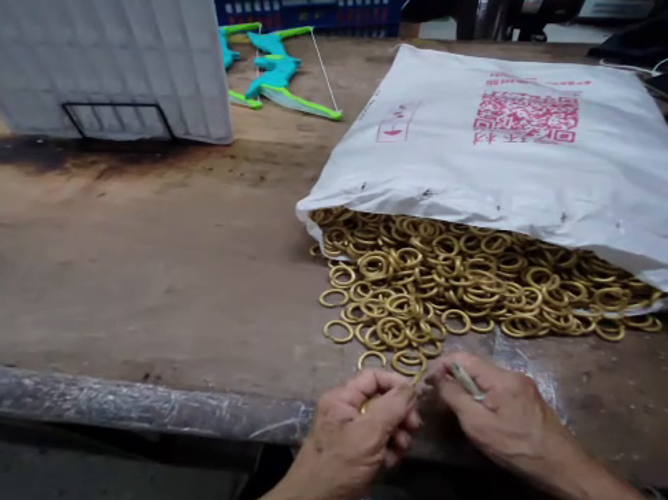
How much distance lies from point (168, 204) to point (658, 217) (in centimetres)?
57.0

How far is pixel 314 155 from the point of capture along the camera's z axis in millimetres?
663

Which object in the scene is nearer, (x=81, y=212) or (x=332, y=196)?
(x=332, y=196)

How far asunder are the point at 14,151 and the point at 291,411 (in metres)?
0.695

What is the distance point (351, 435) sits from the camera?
10.92 inches

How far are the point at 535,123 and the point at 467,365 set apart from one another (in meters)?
0.500

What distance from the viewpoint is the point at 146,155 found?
2.164 ft

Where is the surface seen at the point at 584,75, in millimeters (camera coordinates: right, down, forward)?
(516, -480, 858)

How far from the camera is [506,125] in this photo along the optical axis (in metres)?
0.609

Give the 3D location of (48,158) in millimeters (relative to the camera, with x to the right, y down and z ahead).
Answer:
(-452, -193, 653)

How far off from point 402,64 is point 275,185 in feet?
1.658

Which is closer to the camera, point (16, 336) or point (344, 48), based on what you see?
point (16, 336)

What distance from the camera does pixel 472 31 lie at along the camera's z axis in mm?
1080

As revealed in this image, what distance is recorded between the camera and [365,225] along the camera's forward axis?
1.601ft

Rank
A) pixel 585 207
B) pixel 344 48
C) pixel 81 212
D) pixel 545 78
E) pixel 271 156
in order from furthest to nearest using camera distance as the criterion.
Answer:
1. pixel 344 48
2. pixel 545 78
3. pixel 271 156
4. pixel 81 212
5. pixel 585 207

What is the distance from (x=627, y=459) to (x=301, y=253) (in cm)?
37.0

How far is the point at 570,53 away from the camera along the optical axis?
98.8 cm

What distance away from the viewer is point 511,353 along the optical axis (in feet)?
1.345

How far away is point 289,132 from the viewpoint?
71.1 cm

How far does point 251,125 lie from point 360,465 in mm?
671

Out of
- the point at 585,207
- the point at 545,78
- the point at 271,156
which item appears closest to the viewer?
the point at 585,207

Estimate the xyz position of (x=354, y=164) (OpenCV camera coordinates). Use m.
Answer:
(0.023, -0.134, 0.490)
